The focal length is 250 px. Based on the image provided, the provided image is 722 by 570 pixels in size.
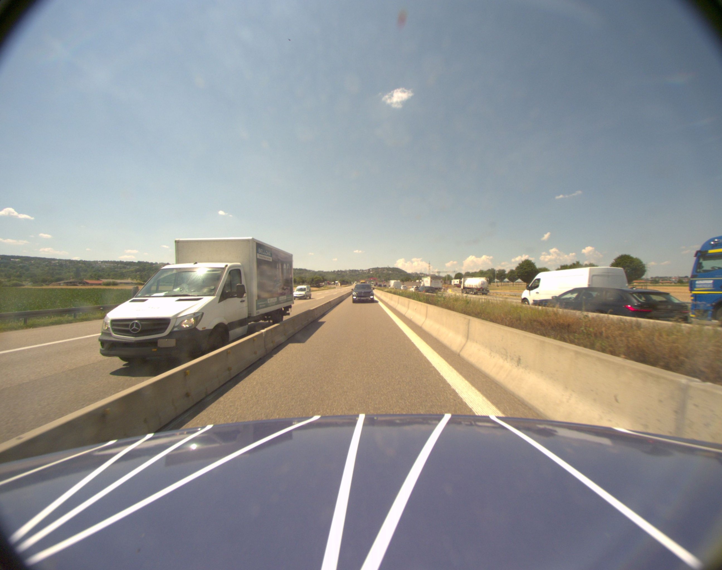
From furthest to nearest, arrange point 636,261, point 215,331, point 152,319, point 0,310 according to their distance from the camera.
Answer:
point 636,261 > point 0,310 > point 215,331 > point 152,319

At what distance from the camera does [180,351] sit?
4822 mm

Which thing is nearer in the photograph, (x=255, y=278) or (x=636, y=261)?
(x=255, y=278)

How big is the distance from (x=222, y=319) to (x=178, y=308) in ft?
2.84

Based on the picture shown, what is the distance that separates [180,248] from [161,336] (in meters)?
3.47

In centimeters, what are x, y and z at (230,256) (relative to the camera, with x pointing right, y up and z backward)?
(-375, 88, -720)

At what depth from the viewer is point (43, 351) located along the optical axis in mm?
7338

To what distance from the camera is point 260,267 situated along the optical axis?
7.73m

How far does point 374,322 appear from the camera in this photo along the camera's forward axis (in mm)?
11011

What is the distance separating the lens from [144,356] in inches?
189

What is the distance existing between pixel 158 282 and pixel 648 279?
18.1 metres

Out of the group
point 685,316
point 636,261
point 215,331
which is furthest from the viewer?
point 636,261

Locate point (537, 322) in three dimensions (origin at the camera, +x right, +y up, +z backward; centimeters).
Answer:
(364, -73, -527)

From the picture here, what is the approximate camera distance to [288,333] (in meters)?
7.76

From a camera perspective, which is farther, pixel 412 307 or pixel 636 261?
pixel 636 261

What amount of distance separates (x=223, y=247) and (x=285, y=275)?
3242 millimetres

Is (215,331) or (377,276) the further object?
(377,276)

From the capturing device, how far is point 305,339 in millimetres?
8006

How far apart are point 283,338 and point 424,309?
4825 mm

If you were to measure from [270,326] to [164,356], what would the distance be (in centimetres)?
620

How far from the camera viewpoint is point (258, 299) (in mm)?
7541

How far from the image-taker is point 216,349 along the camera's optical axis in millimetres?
5525

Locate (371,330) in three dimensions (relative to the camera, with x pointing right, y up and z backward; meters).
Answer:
(0.33, -1.56, -9.27)
